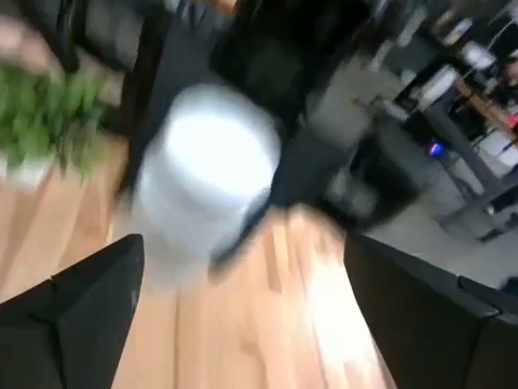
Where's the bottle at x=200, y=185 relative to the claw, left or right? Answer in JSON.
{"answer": "left"}
